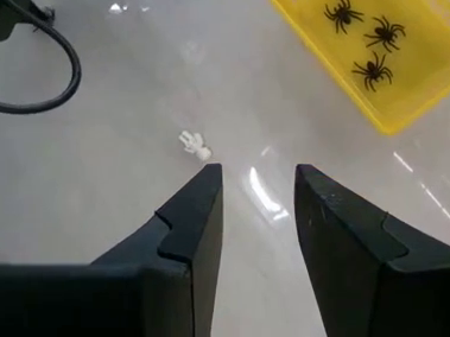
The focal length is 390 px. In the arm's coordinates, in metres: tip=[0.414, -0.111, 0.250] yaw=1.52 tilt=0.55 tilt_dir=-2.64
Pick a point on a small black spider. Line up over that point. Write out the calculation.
Small black spider: at (342, 14)
Where the gripper would land: (328, 169)
Offset right in the image ≈ 0.016 m
Offset up in the image ≈ 0.135 m
Image right, in the arm's axes = (cos(yaw), sin(yaw)) = (cos(1.52), sin(1.52)) = (0.051, 0.999)
Image up, in the arm's axes = (-sin(yaw), cos(yaw)) = (-0.999, 0.051)
Move = offset right · image right + offset up · image up = 0.016 · (0.051, 0.999) + 0.135 · (-0.999, 0.051) = (-0.134, 0.023) m
Target = tip + move = (0.414, -0.111) + (-0.134, 0.023) = (0.280, -0.088) m
Distance to move = √((-0.134)² + 0.023²) = 0.136 m
Lined up before moving (within 0.02 m)? 0.136 ≥ 0.02, so no
